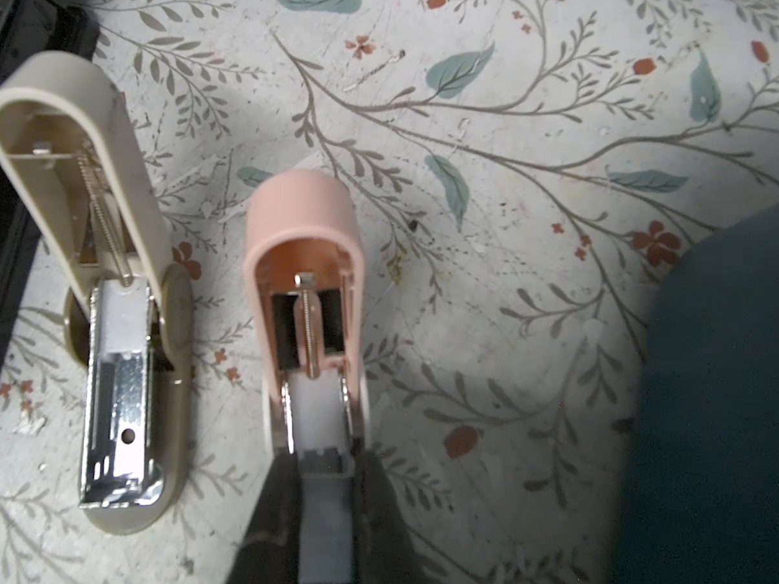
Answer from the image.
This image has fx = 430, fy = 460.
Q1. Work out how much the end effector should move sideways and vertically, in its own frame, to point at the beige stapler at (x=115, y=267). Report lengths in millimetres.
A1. 55 millimetres to the left, then 27 millimetres up

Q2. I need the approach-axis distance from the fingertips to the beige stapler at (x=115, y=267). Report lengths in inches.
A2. about 1.5 inches

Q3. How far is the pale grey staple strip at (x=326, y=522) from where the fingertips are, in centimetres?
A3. about 2.2 centimetres

